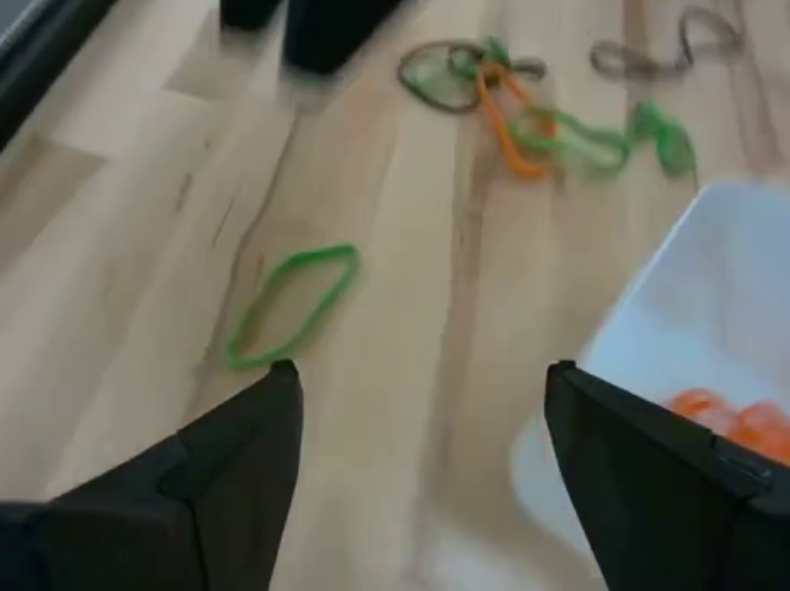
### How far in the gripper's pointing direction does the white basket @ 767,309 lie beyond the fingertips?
10.3 cm

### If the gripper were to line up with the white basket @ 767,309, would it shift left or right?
right

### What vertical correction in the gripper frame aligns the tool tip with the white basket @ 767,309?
2.4 cm down

